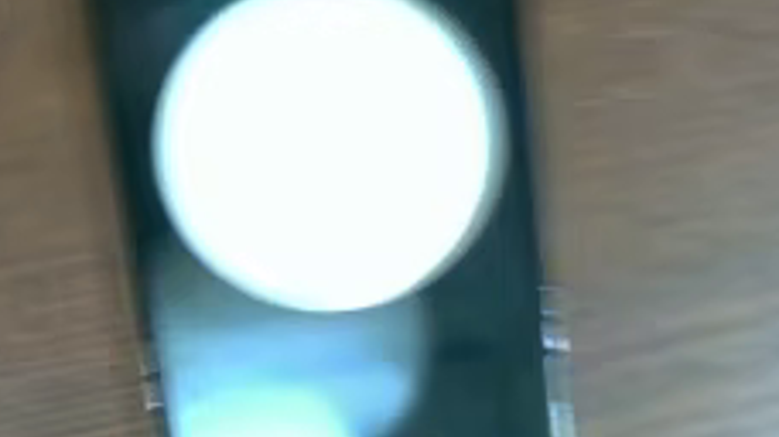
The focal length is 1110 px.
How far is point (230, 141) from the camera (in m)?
0.18
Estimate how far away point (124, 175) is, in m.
0.18
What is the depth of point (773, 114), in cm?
20.0
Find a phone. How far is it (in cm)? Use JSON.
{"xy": [305, 22], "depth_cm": 18.0}
